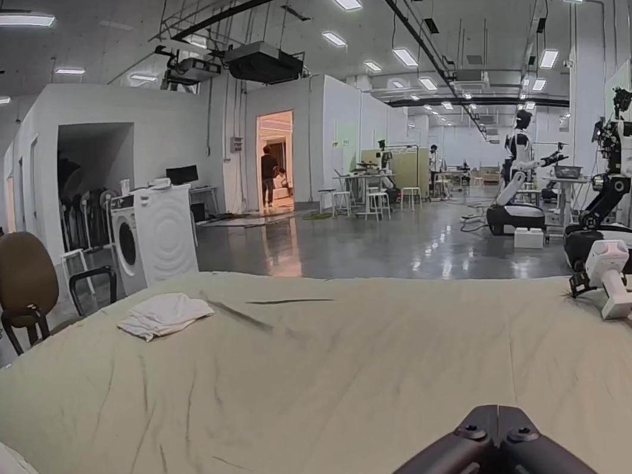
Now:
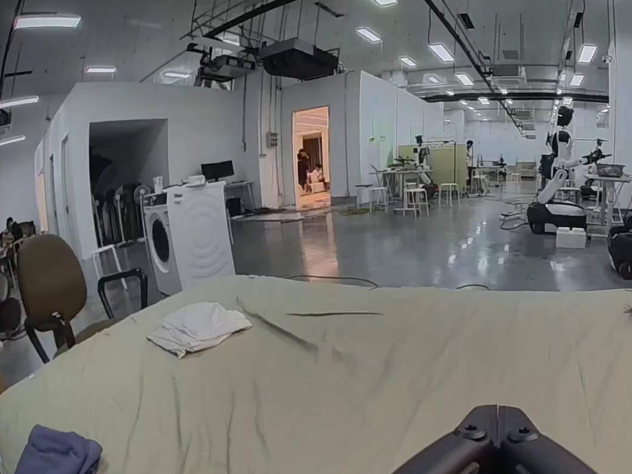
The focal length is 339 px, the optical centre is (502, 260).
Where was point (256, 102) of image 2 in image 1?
[221, 106]
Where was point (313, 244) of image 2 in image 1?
[277, 248]
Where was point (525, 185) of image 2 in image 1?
[488, 189]
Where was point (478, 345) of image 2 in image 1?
[419, 323]
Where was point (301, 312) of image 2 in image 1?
[260, 300]
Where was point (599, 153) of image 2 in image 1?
[558, 155]
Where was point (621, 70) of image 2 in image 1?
[581, 74]
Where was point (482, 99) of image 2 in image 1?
[446, 104]
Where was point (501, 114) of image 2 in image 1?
[465, 119]
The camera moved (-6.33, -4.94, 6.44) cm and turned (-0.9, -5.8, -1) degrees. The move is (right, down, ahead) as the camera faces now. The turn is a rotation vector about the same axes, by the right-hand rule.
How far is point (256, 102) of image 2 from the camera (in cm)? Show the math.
Match in image 1: (221, 106)
Lens distortion: too large to triangulate
Depth ≈ 551.5 cm
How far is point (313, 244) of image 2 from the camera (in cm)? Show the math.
Match in image 1: (277, 248)
Lens distortion: too large to triangulate
Depth ≈ 376.6 cm
